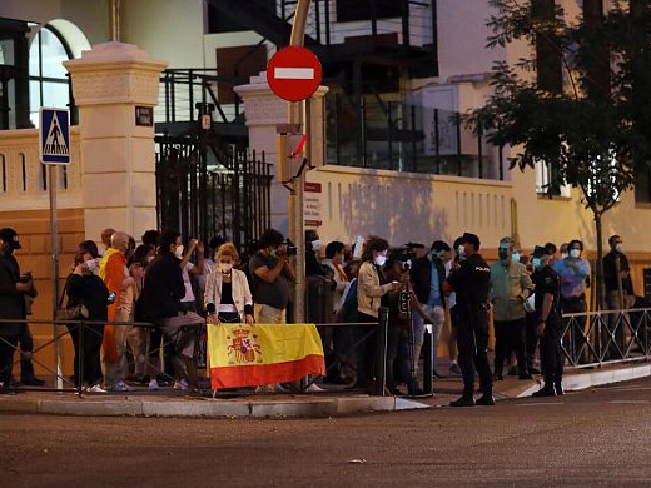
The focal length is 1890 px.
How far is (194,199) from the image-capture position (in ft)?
78.0

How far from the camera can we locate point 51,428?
1611 centimetres

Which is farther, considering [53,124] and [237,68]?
[237,68]

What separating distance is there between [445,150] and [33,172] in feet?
34.3

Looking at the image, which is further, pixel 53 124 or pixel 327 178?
pixel 327 178

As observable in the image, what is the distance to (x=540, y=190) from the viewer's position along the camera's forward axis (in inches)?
1378

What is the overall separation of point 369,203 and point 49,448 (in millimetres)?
14391

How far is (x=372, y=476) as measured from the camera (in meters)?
12.4

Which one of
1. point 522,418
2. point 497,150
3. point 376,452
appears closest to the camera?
point 376,452

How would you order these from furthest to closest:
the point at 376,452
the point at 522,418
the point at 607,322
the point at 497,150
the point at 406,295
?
the point at 497,150, the point at 607,322, the point at 406,295, the point at 522,418, the point at 376,452

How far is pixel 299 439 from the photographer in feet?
50.3

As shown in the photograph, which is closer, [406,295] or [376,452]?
[376,452]

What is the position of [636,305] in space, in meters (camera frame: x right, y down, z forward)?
(5.05, 1.01, 30.79)

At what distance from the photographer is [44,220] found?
2316cm

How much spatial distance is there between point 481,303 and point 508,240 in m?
4.00

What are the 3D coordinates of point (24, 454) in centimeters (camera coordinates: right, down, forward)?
(-221, 155, 1386)

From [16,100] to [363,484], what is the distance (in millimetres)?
18911

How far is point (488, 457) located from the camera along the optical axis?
13.5m

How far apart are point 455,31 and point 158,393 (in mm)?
15101

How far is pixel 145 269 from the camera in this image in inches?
797

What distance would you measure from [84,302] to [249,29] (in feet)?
46.6

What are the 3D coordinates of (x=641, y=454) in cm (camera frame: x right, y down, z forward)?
(223, 149, 1335)

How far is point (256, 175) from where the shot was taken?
81.7ft
